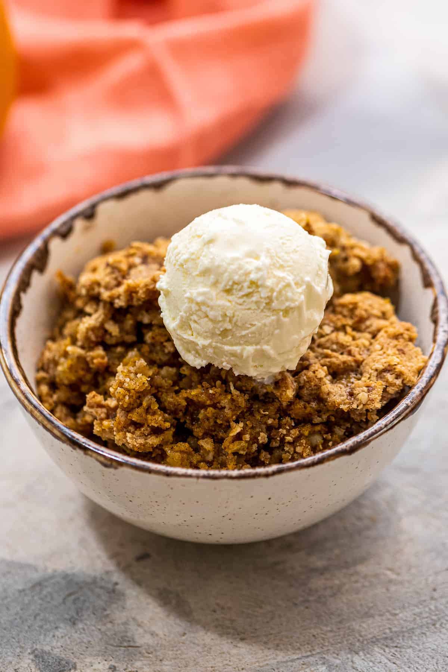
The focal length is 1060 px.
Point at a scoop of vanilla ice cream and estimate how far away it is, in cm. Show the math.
Position in the image: (245, 290)
Opposite edges: (182, 356), (301, 228)
Apparent size = √((301 - 182)² + (356 - 228)²) = 175 px
Physical size ≈ 4.9 cm
Distance = focal length · physical size / apparent size = 1060 · 4.9 / 175 = 29.7 cm
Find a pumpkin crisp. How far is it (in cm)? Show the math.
Position in the image: (208, 401)
Opposite edges: (36, 374), (424, 358)
Apparent size = √((424 - 36)² + (374 - 358)²) = 388 px
Physical size ≈ 11.4 cm
Distance = focal length · physical size / apparent size = 1060 · 11.4 / 388 = 31.1 cm
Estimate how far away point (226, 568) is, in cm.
32.7
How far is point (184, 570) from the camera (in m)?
0.327
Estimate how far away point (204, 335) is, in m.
0.298
